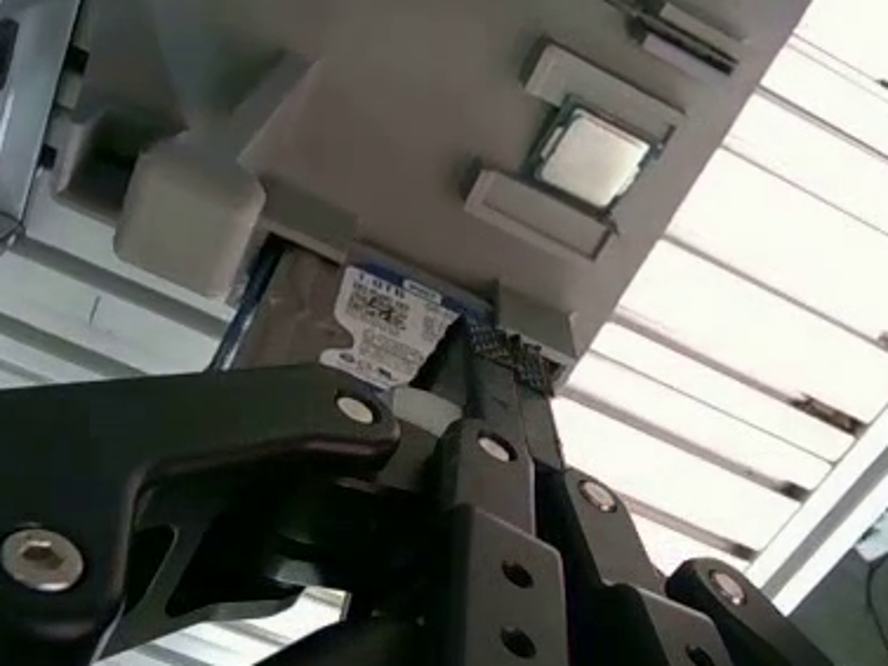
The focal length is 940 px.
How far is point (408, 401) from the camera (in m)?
0.14
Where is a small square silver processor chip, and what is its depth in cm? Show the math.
Position in the image: (587, 161)
Edges: (549, 139), (631, 180)
Size in the image = sqrt((631 - 549)^2 + (180 - 139)^2) = 92 px
Physical size ≈ 3.3 cm
Depth = focal length * physical size / size in the image = 940 * 3.3 / 92 = 33.7 cm
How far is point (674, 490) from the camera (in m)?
0.43
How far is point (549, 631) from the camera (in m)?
0.09
